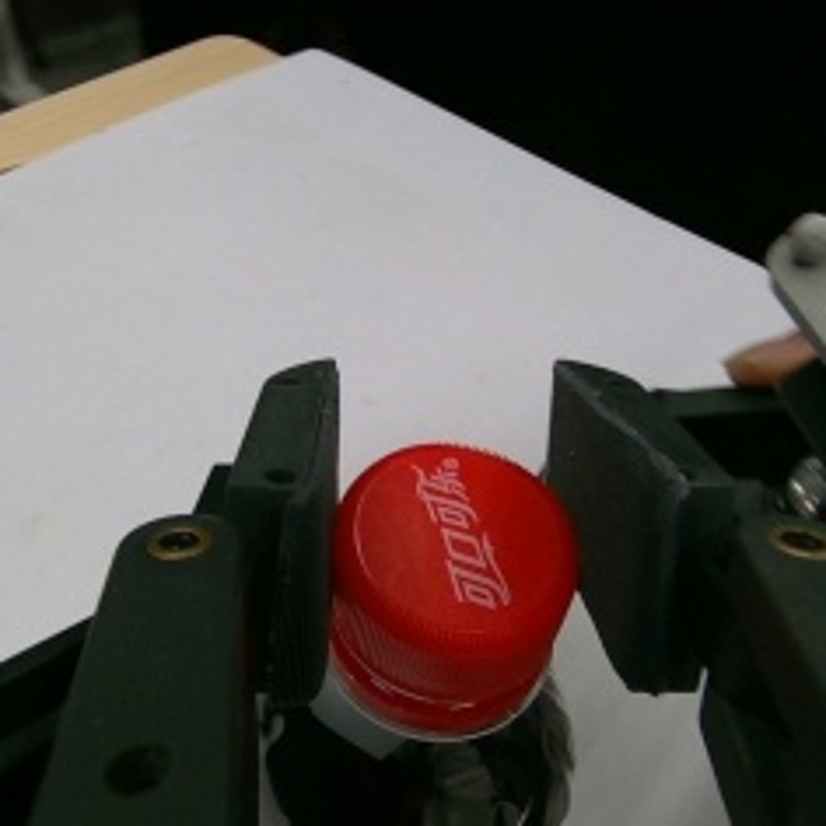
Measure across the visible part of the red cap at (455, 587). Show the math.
Actual size ≈ 4.1 cm
Edge pixels: (455, 446), (455, 736)
Size in pixels = 736 - 446 = 290 px
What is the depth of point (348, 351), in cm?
37.6
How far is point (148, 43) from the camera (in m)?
1.247
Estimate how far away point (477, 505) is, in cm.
9.5
